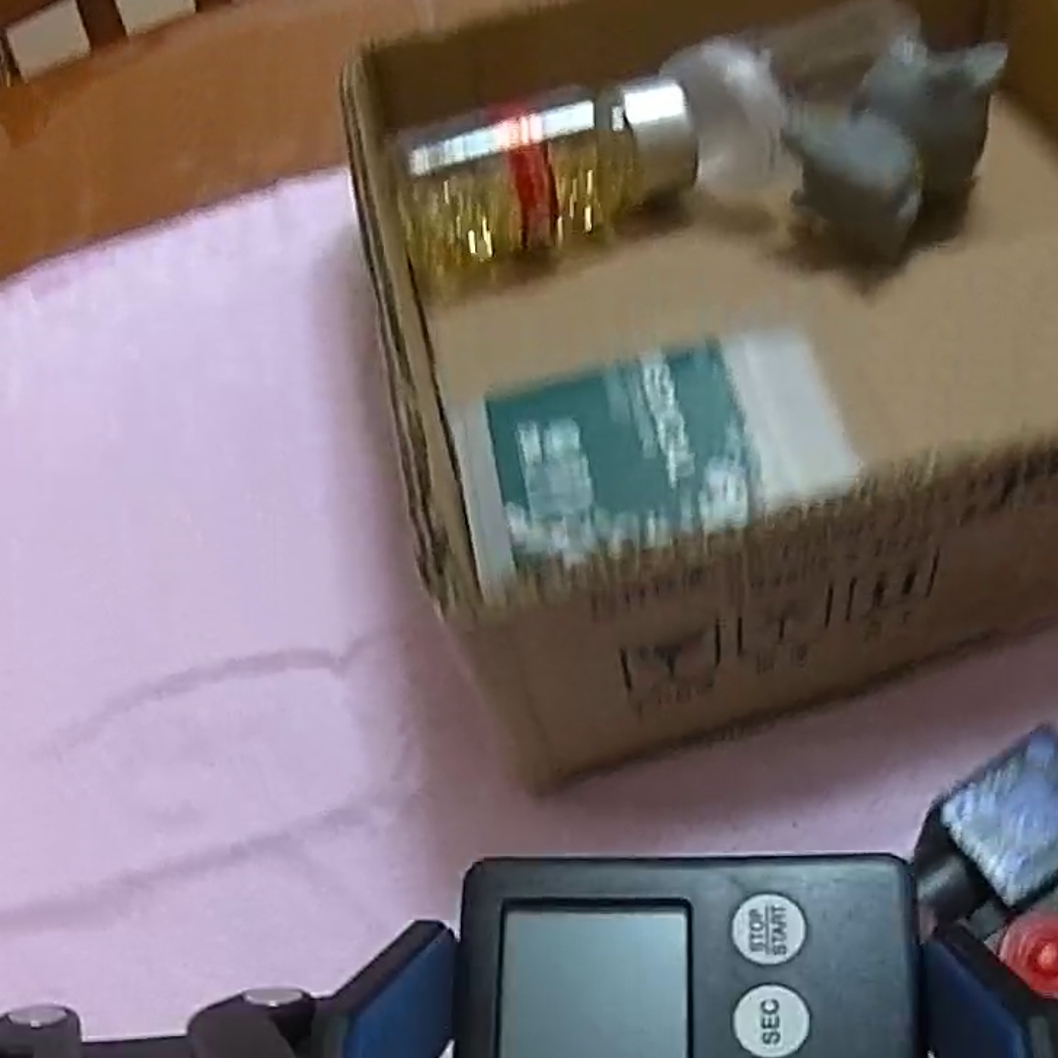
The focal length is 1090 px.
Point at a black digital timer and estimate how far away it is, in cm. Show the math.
Location: (660, 1026)
Opposite edges: (455, 1031), (922, 1026)
Span in pixels = sqrt((922 - 455)^2 + (1031 - 1026)^2) = 467 px
True span: about 5.7 cm
Depth = focal length * true span / span in pixels = 1090 * 5.7 / 467 = 13.3 cm
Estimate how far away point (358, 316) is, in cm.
32.9
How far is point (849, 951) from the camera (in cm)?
13.0
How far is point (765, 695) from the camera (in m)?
0.24
